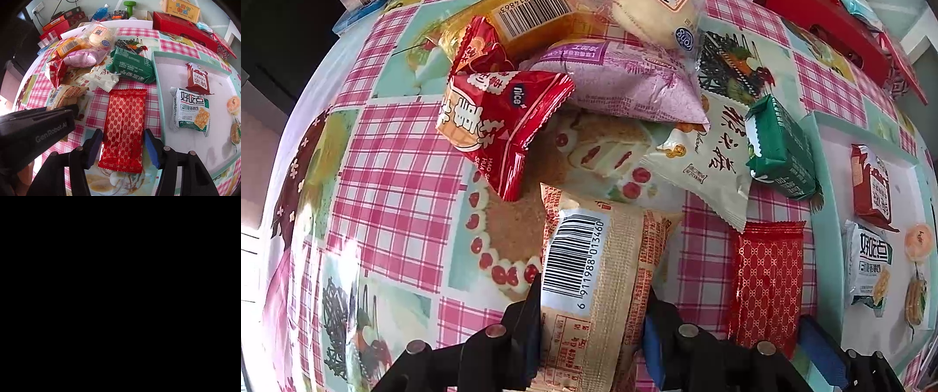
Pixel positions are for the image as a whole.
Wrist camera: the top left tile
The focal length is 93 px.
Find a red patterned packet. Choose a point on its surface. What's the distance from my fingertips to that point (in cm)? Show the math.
Where the fingertips would meet: at (122, 131), depth ~ 12.9 cm
Red patterned packet: at (125, 128), depth ~ 12.2 cm
Ahead = object depth - fingertip depth = 12.2 - 12.9 = -0.7 cm
Right of the fingertips ~ 0.3 cm
Down from the fingertips ~ -0.7 cm
Straight-line distance = sqrt(ahead**2 + right**2 + down**2) = sqrt((-0.7)**2 + 0.3**2 + (-0.7)**2) = 1.0 cm
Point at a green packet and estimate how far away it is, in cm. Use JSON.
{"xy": [134, 67], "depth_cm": 12.6}
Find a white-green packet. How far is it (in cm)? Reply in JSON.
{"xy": [191, 110], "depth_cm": 10.0}
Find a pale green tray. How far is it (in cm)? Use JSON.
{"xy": [156, 72], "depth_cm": 12.7}
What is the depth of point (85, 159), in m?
0.06
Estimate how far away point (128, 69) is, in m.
0.12
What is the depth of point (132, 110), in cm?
12.9
